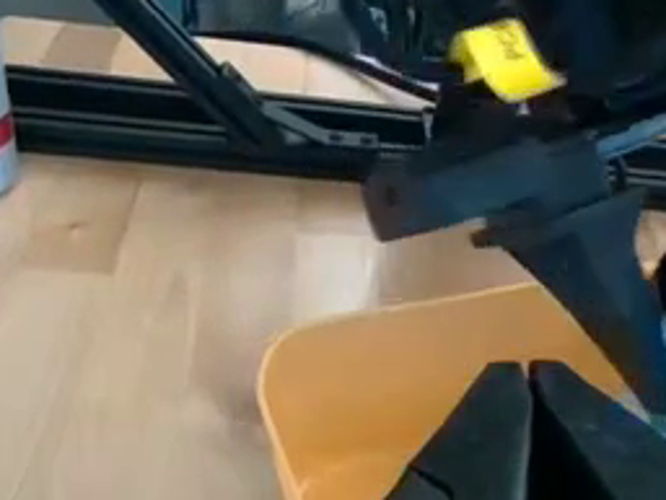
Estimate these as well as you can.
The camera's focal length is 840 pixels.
Q1. How much larger is the depth of the point at <351, 218> than that of the point at <320, 410>?
A1. I'd say 177 mm.

Q2. Depth comparison between the point at <410, 231> and the point at <151, 130>: which is farther?
A2. The point at <151, 130>, I'd say.

Q3. Give the depth of the point at <631, 226> relative to the camera.
A3. The depth is 218 mm.

Q4. Let me know the depth of the point at <612, 299>.
A4. Somewhere near 221 mm.

Q5. I want to know how far the point at <480, 211> is from the camera.
A5. It's about 203 mm away.

